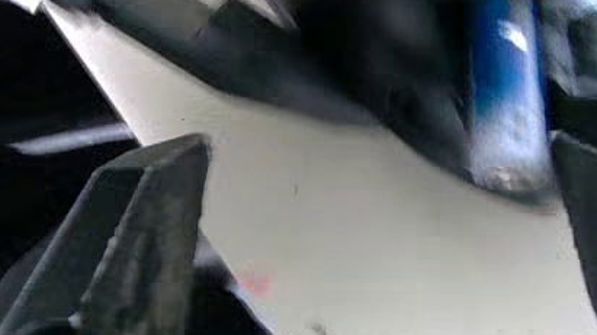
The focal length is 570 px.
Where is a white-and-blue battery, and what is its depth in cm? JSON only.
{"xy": [509, 142], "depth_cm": 9.5}
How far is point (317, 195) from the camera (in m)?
0.159
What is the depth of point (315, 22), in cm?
13.1
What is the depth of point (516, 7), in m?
0.099
